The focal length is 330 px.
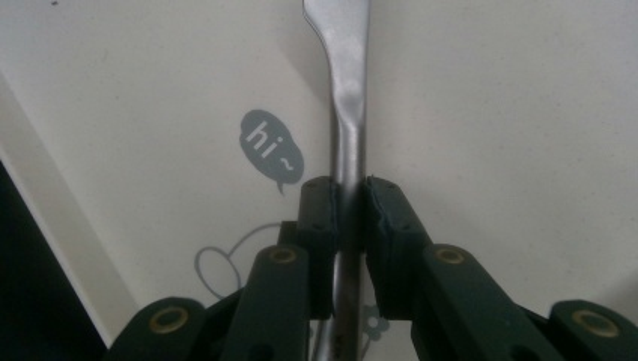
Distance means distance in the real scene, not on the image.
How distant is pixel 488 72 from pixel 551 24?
0.028m

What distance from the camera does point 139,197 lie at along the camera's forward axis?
12.9 cm

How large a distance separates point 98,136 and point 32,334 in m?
0.085

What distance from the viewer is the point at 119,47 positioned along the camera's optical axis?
0.134 m

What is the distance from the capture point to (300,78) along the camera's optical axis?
0.411 ft

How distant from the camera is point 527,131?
0.379ft

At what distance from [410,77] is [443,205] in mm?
49

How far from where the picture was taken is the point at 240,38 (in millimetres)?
129

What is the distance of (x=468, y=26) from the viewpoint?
4.73 inches

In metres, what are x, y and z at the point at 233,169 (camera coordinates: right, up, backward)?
(-0.032, 0.004, -0.126)

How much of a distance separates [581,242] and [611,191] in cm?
2.0

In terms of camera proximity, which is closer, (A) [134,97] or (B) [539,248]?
(B) [539,248]

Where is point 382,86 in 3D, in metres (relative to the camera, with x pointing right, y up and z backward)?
(0.024, 0.035, -0.122)

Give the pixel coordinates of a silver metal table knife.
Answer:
[348, 113]

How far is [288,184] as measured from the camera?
12.3 centimetres

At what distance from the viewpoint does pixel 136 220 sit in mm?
129
